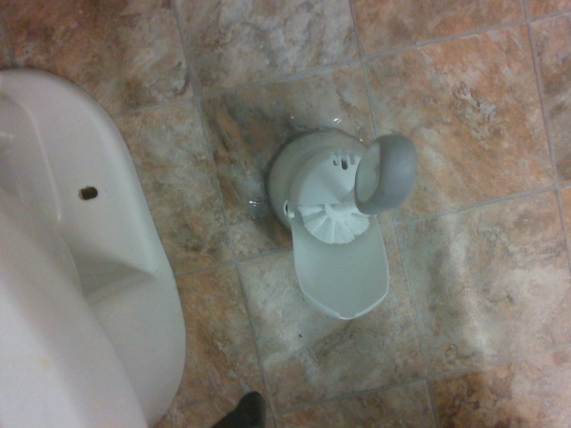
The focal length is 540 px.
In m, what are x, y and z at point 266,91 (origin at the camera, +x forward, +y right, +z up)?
(0.641, -0.024, 0.140)

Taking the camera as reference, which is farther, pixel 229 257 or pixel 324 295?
pixel 229 257

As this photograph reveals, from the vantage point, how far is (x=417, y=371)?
679 mm

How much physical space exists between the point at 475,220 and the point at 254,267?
0.275 metres

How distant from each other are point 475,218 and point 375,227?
16.6 cm

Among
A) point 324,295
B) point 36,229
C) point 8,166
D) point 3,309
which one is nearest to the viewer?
point 3,309

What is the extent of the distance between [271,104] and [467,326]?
363 mm

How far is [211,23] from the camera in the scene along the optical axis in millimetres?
633

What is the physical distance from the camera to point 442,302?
26.35 inches

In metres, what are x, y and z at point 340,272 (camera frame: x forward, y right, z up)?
(0.527, 0.052, -0.062)

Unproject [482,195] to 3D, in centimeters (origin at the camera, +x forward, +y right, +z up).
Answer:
(65.7, 23.6, 1.6)

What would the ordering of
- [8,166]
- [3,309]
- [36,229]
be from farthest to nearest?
1. [8,166]
2. [36,229]
3. [3,309]

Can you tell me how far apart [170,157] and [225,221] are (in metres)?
0.100

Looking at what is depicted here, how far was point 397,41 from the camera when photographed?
25.12 inches

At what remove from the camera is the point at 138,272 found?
0.634m

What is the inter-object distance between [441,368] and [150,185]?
423mm

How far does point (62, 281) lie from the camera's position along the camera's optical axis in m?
0.319

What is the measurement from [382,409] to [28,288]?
0.516 m

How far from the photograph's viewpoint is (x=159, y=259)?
2.126 feet

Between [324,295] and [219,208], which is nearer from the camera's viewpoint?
[324,295]

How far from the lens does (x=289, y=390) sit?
0.677 m

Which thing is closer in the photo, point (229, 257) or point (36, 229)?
point (36, 229)

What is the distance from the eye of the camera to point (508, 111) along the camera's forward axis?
649 millimetres
